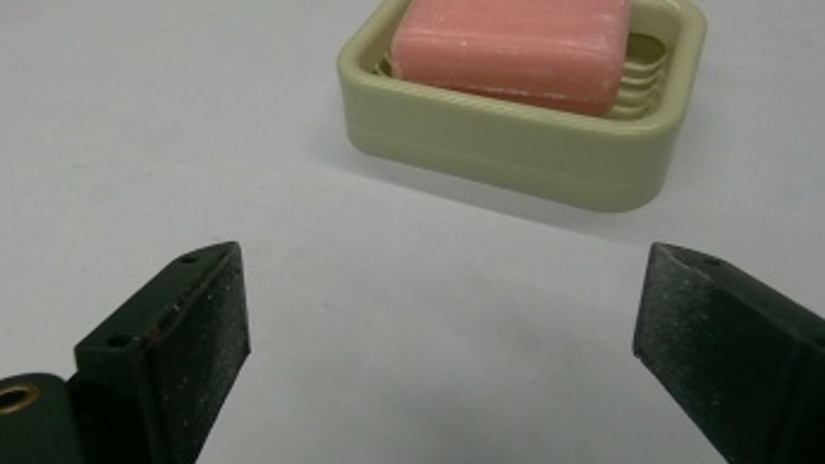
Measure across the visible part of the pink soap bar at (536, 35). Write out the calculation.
Real size ≈ 7.4 cm
Edges: (406, 13), (625, 50)
Apparent size = √((625 − 406)² + (50 − 13)²) = 222 px
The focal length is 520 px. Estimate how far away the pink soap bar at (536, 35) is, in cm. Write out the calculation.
Depth = focal length × real size ÷ apparent size = 520 × 7.4 ÷ 222 = 17.3 cm
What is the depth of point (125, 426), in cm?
6.5
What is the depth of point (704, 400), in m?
0.082
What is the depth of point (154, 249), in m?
0.190
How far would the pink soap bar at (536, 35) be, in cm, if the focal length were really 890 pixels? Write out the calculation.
Depth = focal length × real size ÷ apparent size = 890 × 7.4 ÷ 222 = 29.7 cm
